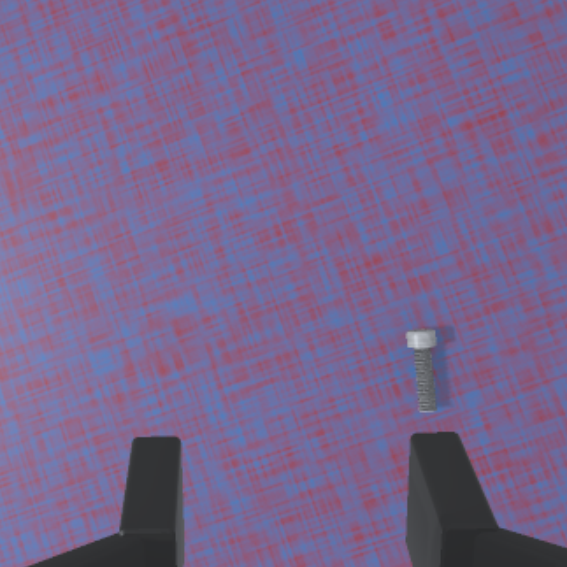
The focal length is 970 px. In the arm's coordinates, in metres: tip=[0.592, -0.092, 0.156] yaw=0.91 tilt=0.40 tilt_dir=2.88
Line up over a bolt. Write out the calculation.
Bolt: pixel (423, 366)
Where the gripper would land: (333, 375)
Gap right in the picture ≈ 0.030 m
Gap up in the picture ≈ 0.004 m
Picture right, in the arm's axes = (cos(yaw), sin(yaw)) = (cos(0.91), sin(0.91)) = (0.614, 0.790)
Picture up, in the arm's axes = (-sin(yaw), cos(yaw)) = (-0.790, 0.614)
Move = gap right · picture right + gap up · picture up = 0.030 · (0.614, 0.790) + 0.004 · (-0.790, 0.614) = (0.015, 0.026) m
New position = tip + move = (0.592, -0.092) + (0.015, 0.026) = (0.607, -0.066) m
Distance to move = √(0.015² + 0.026²) = 0.030 m
Lined up before the move (within 0.02 m)? 0.030 ≥ 0.02, so no
